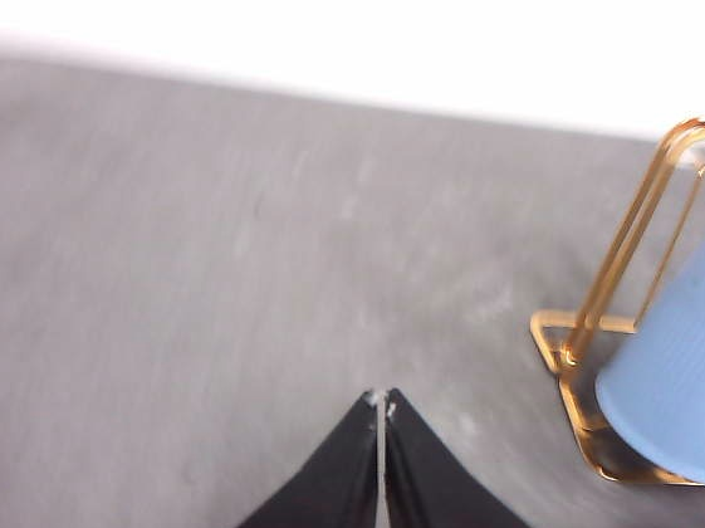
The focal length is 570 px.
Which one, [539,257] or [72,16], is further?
[72,16]

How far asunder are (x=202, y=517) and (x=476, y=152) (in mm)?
508

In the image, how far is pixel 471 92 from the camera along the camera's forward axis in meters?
0.740

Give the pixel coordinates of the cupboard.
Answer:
[598, 335]

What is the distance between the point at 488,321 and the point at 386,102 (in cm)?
41.7

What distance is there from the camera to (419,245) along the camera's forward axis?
48.4 cm

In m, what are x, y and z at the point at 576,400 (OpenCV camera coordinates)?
(0.141, 0.086, 0.353)

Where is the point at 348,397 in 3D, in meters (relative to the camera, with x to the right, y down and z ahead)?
(-0.002, 0.080, 0.339)

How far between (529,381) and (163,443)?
224 millimetres

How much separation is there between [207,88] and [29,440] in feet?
1.664

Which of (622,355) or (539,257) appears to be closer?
(622,355)

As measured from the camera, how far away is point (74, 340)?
0.350 m

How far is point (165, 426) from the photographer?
30.8cm

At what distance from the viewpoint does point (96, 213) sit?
461 mm

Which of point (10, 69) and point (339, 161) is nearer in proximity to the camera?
point (339, 161)

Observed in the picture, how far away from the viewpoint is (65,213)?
0.456 meters

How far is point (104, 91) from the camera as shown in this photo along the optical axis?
0.653 metres

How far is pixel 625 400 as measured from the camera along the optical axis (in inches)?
10.96
